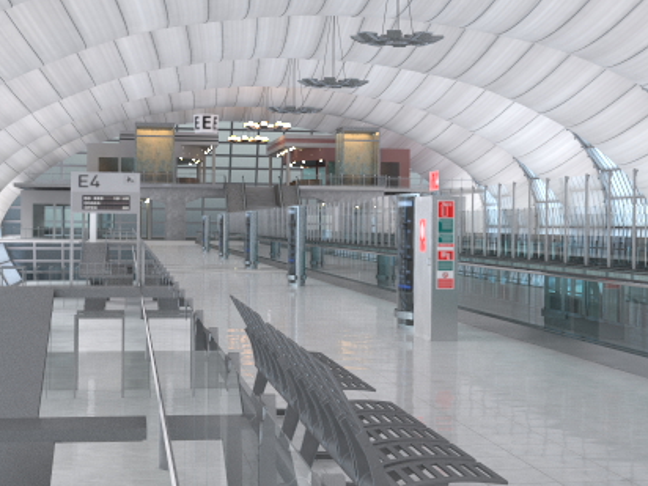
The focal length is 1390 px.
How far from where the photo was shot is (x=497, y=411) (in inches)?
425

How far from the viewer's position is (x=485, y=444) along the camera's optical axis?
9164 mm

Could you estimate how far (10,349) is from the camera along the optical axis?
27.9 metres

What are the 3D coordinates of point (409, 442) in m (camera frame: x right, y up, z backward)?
(0.38, -0.89, -6.23)

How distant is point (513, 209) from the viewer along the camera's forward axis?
78.1ft

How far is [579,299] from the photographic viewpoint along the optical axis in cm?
1557

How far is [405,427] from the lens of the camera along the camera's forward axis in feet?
22.1

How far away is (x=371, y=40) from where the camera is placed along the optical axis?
192ft

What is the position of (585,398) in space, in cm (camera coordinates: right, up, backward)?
(219, -130, -1161)

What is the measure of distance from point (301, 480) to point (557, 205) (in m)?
19.5

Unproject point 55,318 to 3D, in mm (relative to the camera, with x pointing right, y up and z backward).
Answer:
(-9745, -2743, -51387)

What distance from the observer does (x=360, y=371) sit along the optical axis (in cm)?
1366

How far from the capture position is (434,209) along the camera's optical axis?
17.4m
